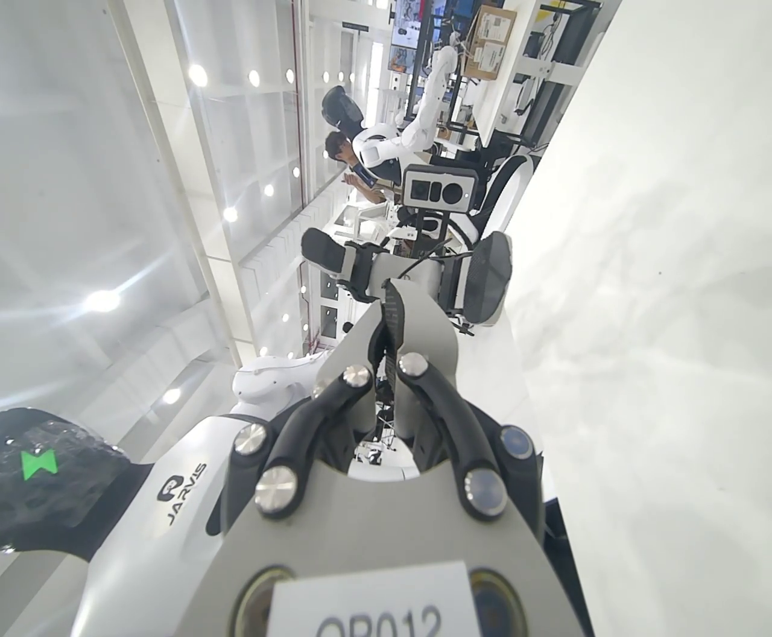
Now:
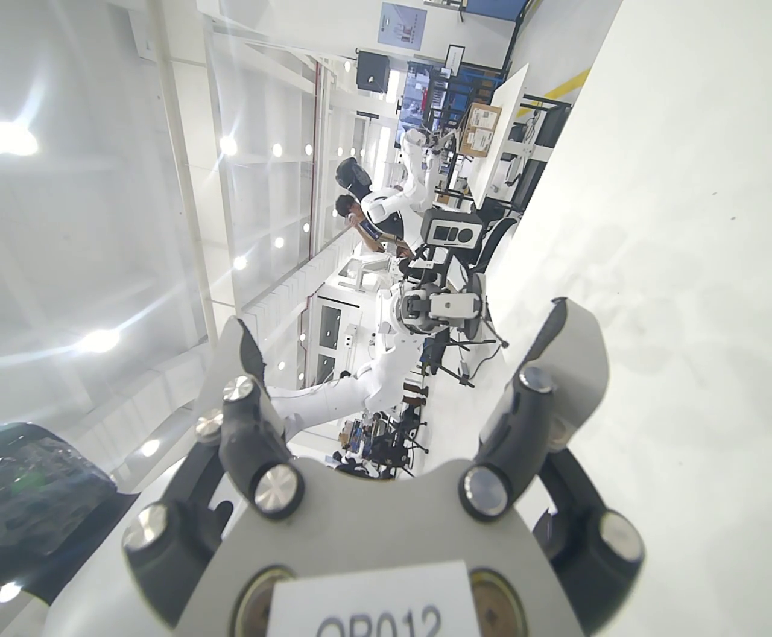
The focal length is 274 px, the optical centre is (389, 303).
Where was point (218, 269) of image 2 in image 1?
[208, 223]
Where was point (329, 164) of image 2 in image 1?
[315, 93]
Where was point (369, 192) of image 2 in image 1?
[361, 129]
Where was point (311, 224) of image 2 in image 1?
[301, 168]
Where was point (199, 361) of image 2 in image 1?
[204, 317]
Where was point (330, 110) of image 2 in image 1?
[311, 21]
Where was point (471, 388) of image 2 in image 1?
[470, 337]
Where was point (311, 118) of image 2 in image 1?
[290, 33]
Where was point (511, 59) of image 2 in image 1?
out of view
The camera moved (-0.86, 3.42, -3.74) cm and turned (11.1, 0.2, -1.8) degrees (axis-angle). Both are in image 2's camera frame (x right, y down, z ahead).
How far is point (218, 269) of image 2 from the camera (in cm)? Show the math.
In image 1: (208, 223)
Lens distortion: small
Corrected for the turn = (208, 223) rotated by (-11.1, -0.2, 1.8) degrees = (215, 273)
Disparity in y = 273 − 269 = 4 px, too small to triangulate
Depth ≈ 387.9 cm
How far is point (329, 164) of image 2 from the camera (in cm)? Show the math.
In image 1: (315, 93)
Lens distortion: small
Corrected for the turn = (315, 93) rotated by (-11.1, -0.2, 1.8) degrees = (328, 165)
Disparity in x = 328 − 329 = -1 px, too small to triangulate
Depth ≈ 573.6 cm
